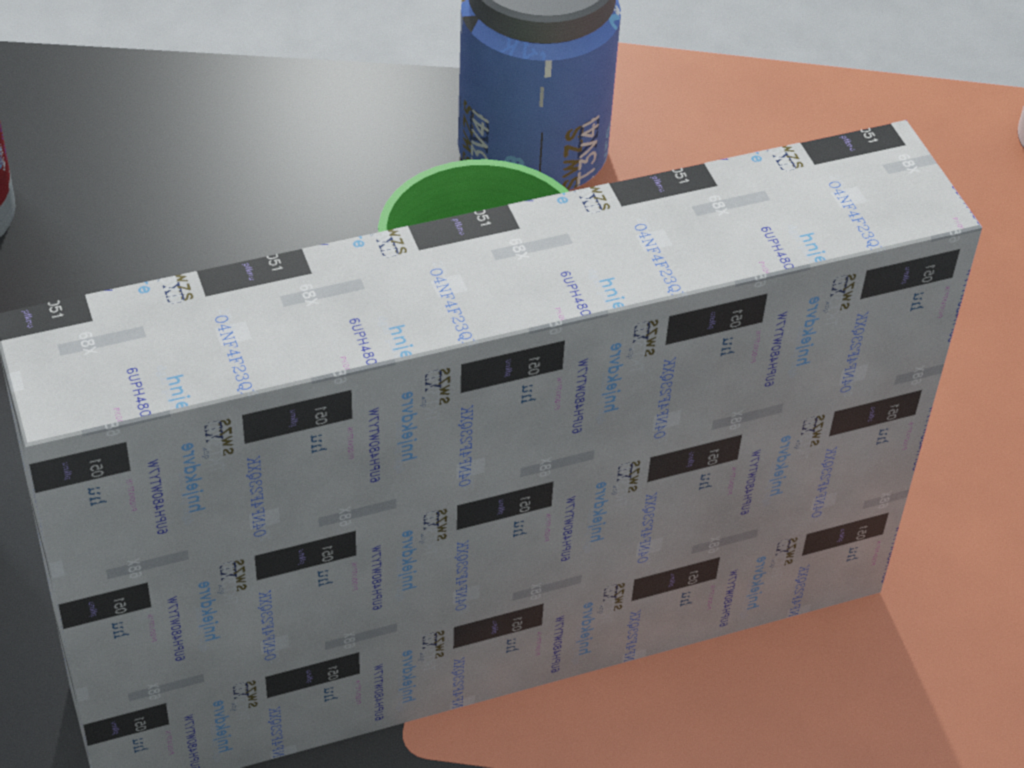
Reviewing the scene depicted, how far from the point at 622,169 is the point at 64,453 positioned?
0.425 m

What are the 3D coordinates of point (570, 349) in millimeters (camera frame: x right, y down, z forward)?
(18, -10, 641)

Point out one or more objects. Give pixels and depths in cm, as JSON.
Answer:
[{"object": "box", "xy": [483, 445], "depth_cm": 66.1}]

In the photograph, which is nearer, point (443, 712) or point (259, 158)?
point (443, 712)

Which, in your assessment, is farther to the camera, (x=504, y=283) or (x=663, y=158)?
(x=663, y=158)

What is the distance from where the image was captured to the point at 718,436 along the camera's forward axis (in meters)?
0.699

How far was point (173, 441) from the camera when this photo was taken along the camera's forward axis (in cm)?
61.0

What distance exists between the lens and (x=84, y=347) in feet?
2.022

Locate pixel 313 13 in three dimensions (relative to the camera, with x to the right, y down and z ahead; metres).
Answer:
(-0.188, -0.351, 1.997)

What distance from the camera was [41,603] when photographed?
0.792m

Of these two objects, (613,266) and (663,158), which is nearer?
(613,266)

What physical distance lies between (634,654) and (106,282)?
291 millimetres

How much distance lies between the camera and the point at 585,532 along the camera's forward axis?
28.10 inches

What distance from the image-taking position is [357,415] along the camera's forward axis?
0.630 meters

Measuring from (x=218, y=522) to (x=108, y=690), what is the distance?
8.3 centimetres

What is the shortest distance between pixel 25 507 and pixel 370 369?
25.9 centimetres

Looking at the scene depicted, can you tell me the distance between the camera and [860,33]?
2007mm

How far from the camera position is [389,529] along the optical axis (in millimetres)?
676
